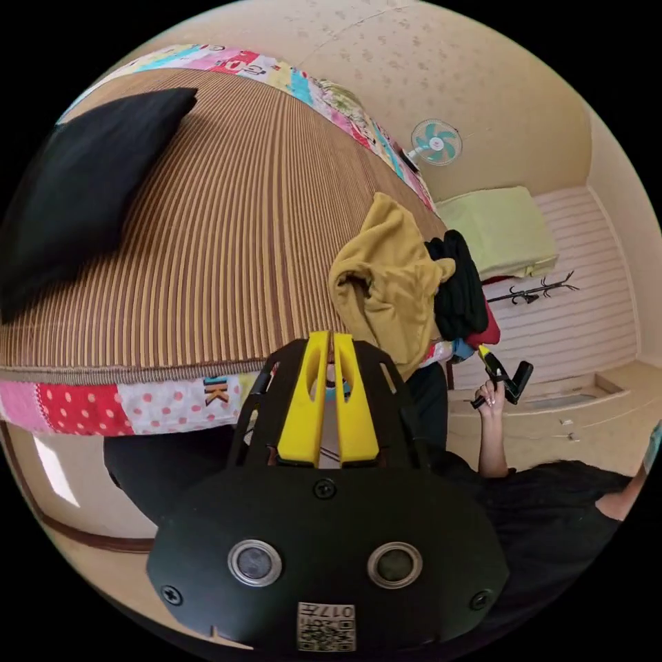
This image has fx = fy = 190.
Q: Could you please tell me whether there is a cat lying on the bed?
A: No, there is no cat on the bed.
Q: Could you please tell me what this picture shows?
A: It is a fisheye view of a room, with a black and yellow gripper in front of a bed covered by a brown striped mat with some clothes on it.
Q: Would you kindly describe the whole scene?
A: A black gripper with yellow jaws points toward a bed with a brown striped mat and a colorful patterned border, where dark and mustard-yellow fabric items lie. Beyond the bed are a fan with teal blades, a pale green covered object and a dark rack with hooks. A person in black clothing is partly visible on the right, holding a similar black and yellow device.
Q: Can you tell how far the brown striped mat at (x=228, y=227) is from the camera? Measure in cm.
A: 20.9
Q: Say which is more distant from the camera: the point at (x=195, y=188) or the point at (x=423, y=227).
A: point at (x=423, y=227)
